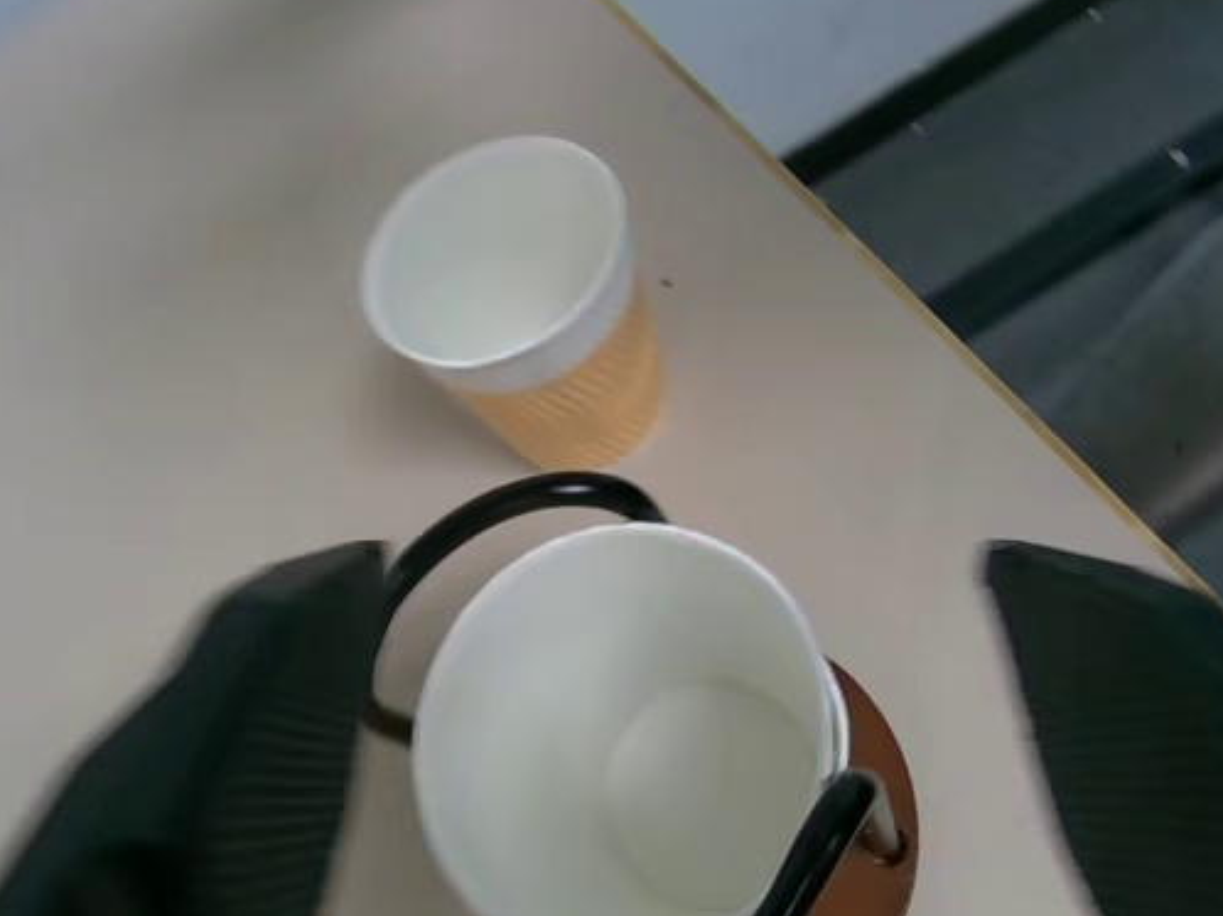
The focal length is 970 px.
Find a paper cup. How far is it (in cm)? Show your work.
Position in the image: (499, 286)
Edges: (383, 343), (636, 282)
Size in the image = √((636 - 383)² + (343 - 282)²) = 260 px
Actual size ≈ 6.7 cm
Depth = focal length · actual size / size in the image = 970 · 6.7 / 260 = 25.0 cm
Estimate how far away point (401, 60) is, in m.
0.403
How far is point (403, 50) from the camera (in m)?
0.405
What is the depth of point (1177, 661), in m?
0.074
